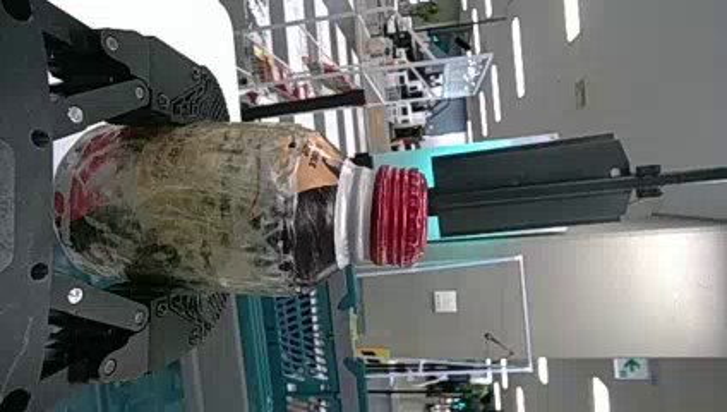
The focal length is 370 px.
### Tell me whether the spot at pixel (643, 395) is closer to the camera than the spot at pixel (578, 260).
no

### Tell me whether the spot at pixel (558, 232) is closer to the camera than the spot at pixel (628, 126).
yes

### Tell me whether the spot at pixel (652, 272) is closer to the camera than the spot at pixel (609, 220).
no

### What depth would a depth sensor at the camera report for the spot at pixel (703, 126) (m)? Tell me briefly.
I'd say 2.19 m.

